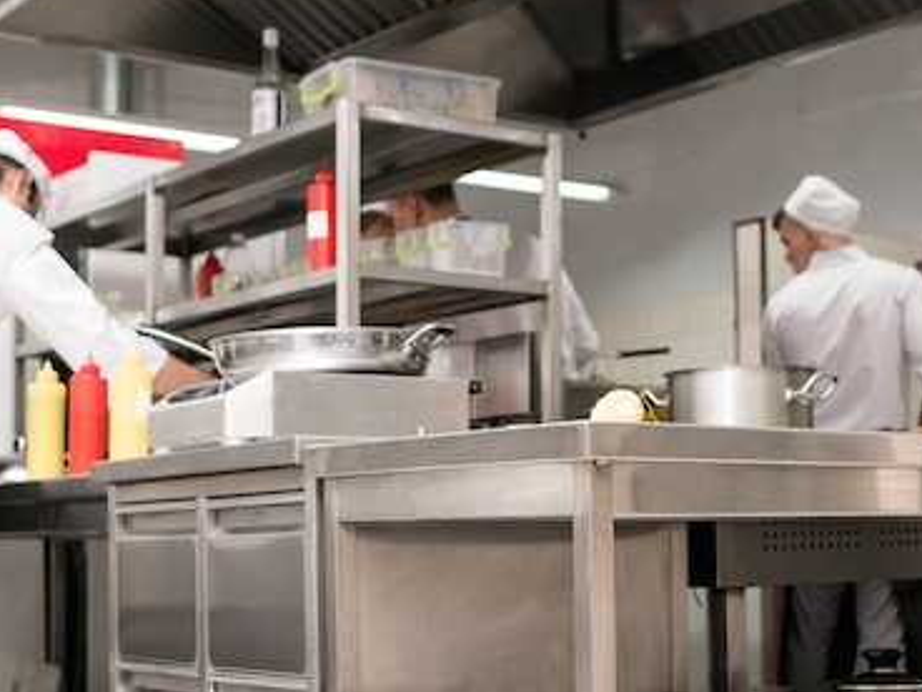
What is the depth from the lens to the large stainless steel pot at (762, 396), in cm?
235.4
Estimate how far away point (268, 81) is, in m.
4.195
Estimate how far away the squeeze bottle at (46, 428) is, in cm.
366.2
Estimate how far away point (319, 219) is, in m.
3.965
